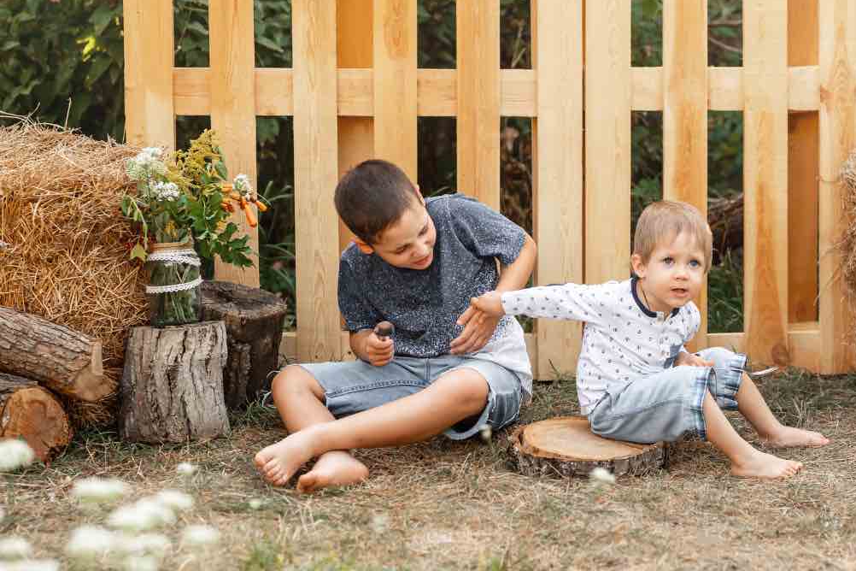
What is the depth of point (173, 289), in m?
3.21
